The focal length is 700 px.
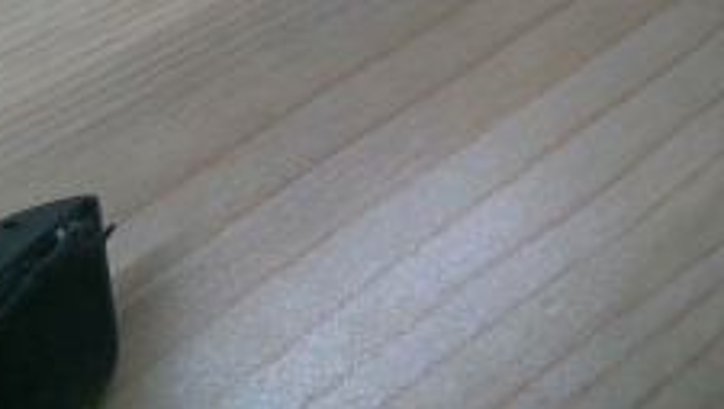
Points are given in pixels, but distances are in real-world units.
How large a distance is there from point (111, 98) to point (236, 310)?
44 mm

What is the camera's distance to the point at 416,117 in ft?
0.393

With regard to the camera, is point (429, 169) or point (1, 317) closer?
point (1, 317)

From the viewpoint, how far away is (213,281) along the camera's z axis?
4.29 inches

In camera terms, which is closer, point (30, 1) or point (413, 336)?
point (413, 336)

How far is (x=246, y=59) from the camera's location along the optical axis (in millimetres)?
124

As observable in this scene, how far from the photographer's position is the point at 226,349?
0.345ft

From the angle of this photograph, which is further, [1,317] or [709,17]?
[709,17]

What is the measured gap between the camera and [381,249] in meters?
0.111

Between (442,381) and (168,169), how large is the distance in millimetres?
56

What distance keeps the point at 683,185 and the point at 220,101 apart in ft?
0.262

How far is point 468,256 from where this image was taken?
0.111 metres

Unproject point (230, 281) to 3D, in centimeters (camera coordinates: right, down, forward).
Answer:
(-2.0, 1.2, 10.9)

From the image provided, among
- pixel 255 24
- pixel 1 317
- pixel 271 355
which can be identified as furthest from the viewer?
pixel 255 24

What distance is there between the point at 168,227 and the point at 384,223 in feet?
0.113

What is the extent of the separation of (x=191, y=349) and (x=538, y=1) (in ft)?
0.286

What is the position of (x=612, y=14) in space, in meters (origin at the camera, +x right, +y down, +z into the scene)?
(0.047, -0.036, 0.128)

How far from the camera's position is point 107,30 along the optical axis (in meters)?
0.127

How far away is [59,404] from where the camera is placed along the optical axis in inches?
3.00

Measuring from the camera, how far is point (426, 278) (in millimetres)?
109

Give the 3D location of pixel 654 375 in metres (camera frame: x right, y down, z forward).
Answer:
(0.044, 0.025, 0.103)

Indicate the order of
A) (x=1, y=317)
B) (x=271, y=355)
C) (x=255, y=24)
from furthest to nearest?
(x=255, y=24), (x=271, y=355), (x=1, y=317)

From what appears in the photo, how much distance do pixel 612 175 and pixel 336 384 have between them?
5.7cm
